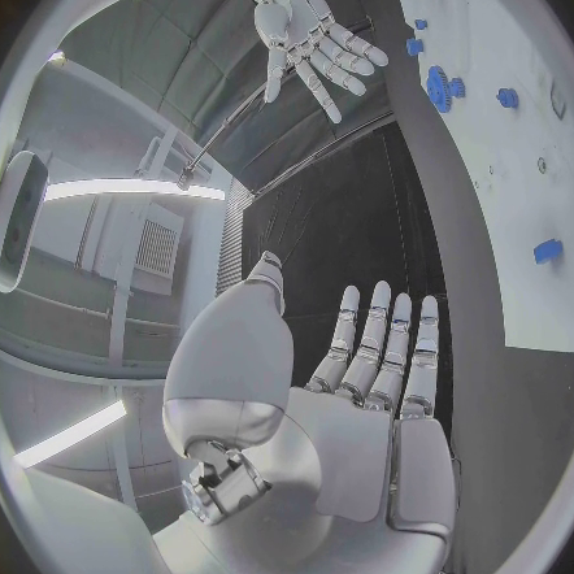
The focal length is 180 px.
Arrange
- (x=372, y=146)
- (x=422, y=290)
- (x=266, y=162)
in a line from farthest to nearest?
(x=266, y=162) > (x=372, y=146) > (x=422, y=290)

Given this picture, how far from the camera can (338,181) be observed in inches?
34.29

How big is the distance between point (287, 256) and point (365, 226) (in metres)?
0.49

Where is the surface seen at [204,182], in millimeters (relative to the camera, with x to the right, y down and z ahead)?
(-1159, -1162, 2178)

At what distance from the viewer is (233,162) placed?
1.23m

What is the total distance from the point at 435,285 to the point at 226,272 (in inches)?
63.74

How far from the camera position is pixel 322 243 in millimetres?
910

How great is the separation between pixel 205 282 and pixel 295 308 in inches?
56.88

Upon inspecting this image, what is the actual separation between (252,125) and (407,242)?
1.09m

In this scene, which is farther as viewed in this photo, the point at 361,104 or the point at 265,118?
the point at 265,118

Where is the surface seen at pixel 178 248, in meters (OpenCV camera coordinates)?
(-1.441, -0.407, 2.099)

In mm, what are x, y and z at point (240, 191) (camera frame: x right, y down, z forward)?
(-469, -766, 1659)

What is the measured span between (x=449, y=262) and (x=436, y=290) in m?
0.32

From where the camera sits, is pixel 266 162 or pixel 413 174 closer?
pixel 413 174

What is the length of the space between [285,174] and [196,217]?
1580 mm

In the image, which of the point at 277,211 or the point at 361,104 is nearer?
the point at 361,104

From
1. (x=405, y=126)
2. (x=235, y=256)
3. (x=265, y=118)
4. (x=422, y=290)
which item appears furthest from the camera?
(x=235, y=256)

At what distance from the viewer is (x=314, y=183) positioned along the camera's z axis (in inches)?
38.75

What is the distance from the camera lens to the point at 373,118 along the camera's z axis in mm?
830

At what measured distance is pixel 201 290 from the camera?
203.2 cm

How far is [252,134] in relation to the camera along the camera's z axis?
1046 mm

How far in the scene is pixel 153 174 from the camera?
1.70 metres

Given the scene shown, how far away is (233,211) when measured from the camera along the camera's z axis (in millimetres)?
1724
